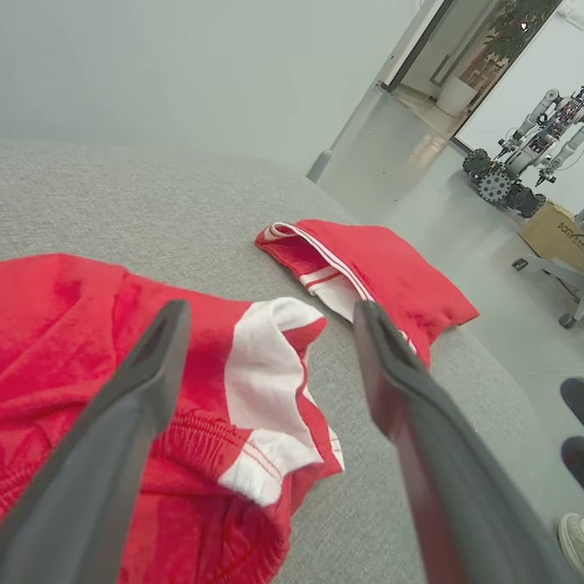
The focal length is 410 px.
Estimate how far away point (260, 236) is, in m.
0.352
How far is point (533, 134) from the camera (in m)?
3.010
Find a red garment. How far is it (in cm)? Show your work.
Pixel: (354, 262)
Endpoints: (298, 222), (442, 330)
Span in the image = sqrt((442 - 298)^2 + (330 - 222)^2) = 180 px
Physical span: about 16.9 cm
Distance = focal length * physical span / span in the image = 410 * 16.9 / 180 = 38.5 cm
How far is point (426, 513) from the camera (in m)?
0.065
